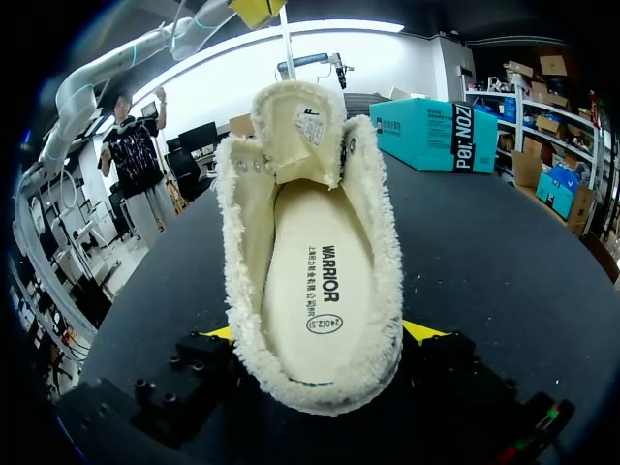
Q: Distance of point (298, 374) relative to the tongue seen at (305, 132), in centimetres?
A: roughly 14.5 cm
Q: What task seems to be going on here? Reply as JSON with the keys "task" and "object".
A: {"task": "holding or handling a shoe with a gripper above a table", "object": "cream shoe without laces"}
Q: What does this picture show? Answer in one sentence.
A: It shows a wide-angle view of a cream shoe with shaggy edges between the jaws of a gripper, above a dark table in a cluttered workshop or lab.
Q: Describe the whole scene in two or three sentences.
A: A cream-coloured shoe with frayed, fluffy edges and no laces sits heel-first towards the camera, over a dark tabletop, with yellow-tipped black gripper parts on either side of it. Behind it are a teal box, a white robot arm on the left and a person in a dark patterned top with one arm raised. Shelves full of boxes and other items stand on the right of the room.
